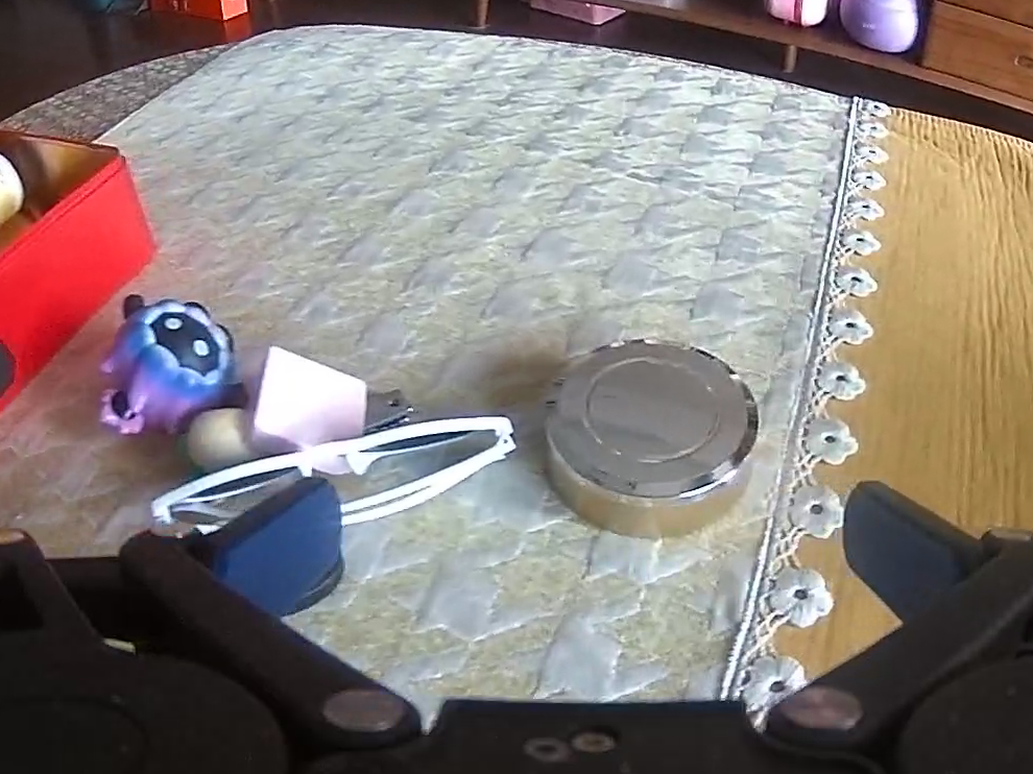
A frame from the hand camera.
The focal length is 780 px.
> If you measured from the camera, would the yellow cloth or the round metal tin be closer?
The round metal tin
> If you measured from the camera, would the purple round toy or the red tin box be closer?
The purple round toy
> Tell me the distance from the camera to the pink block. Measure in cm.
27 centimetres
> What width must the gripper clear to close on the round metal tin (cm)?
7 centimetres
